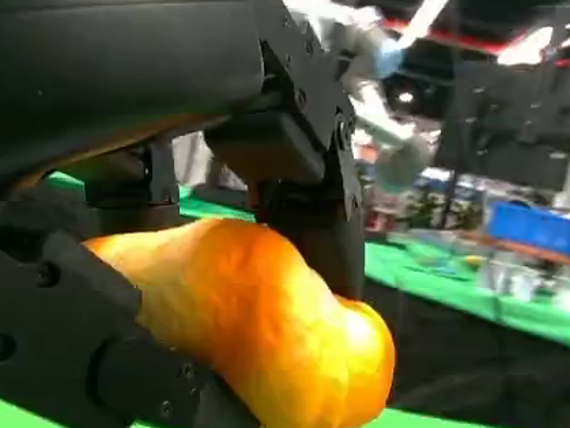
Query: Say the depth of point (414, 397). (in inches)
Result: 37.6 inches
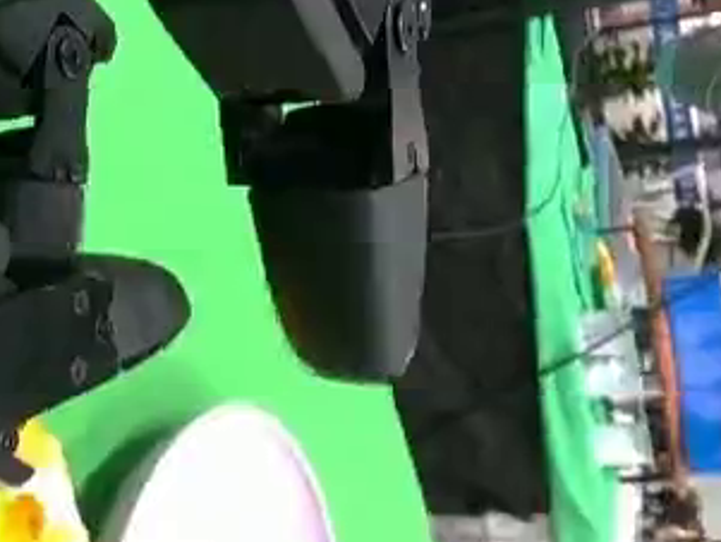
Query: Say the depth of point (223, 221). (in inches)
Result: 16.0 inches
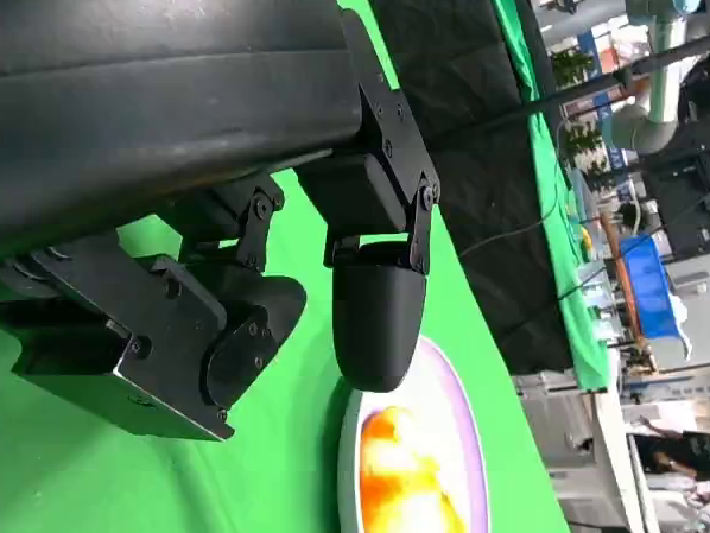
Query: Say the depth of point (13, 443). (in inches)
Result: 5.3 inches
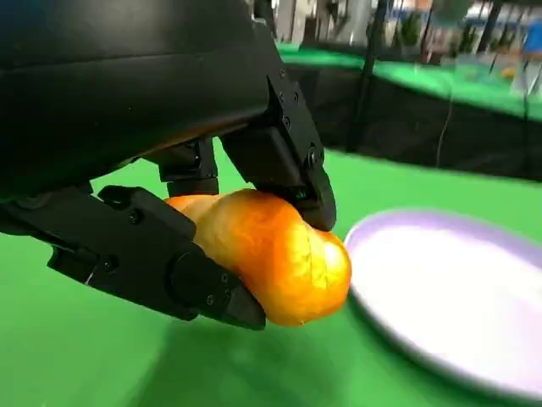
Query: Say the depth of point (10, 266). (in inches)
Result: 9.9 inches
